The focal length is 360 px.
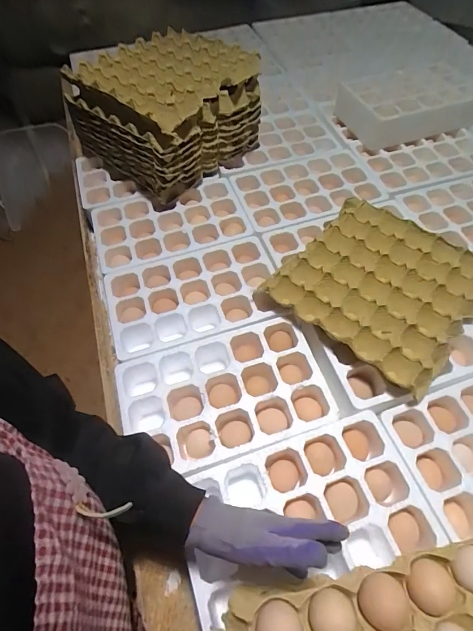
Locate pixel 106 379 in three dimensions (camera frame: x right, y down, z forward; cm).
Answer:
(-22.2, 10.9, 61.1)

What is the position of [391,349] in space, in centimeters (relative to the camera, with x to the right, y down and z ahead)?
(22.4, 4.9, 51.7)

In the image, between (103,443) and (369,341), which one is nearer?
(103,443)

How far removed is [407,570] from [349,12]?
5.391 feet

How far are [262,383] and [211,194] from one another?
438mm

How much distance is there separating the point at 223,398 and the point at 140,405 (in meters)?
0.126

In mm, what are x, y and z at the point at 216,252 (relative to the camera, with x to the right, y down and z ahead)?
(-37, -119, 682)

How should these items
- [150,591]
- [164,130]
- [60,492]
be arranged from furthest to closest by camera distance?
[164,130]
[150,591]
[60,492]

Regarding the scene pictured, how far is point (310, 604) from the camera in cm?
32.6

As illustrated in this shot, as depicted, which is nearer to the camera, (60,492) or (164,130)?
(60,492)

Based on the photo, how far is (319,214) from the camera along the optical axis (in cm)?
72.6

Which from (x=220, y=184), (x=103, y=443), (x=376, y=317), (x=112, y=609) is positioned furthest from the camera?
(x=220, y=184)

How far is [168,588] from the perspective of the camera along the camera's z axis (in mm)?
458

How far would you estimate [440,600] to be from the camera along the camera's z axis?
0.322 metres

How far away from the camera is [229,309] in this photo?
2.077ft

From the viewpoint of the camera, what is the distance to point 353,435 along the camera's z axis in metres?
0.515

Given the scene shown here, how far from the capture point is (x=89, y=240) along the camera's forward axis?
0.796 metres

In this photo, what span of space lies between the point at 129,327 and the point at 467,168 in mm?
810

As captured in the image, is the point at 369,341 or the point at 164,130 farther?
the point at 164,130

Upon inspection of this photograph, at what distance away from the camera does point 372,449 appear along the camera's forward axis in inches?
20.52

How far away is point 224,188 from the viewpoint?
0.784 meters

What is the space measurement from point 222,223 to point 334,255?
233mm

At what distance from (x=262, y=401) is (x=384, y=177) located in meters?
0.573
